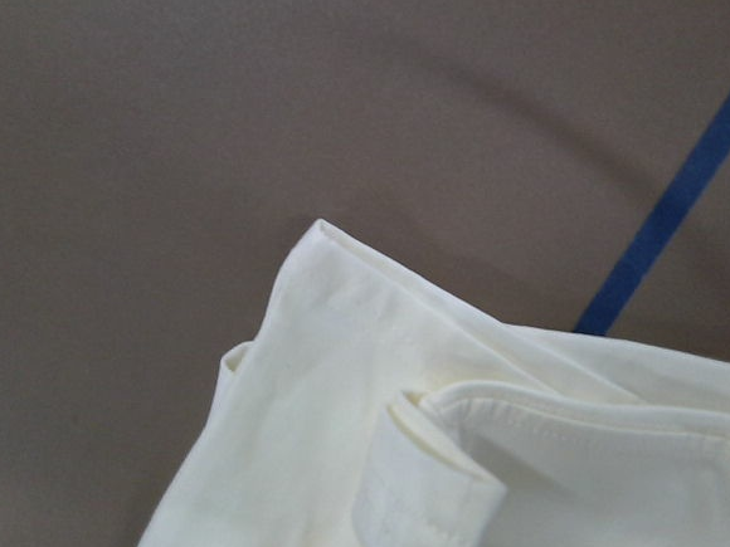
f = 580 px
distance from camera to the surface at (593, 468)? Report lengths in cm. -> approximately 18.8 cm
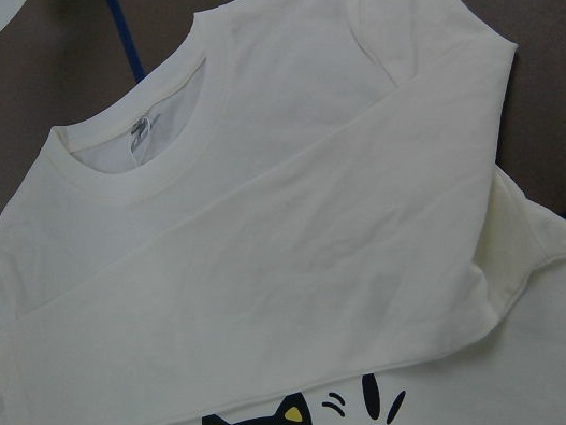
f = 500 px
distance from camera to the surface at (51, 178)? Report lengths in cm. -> approximately 44.4 cm
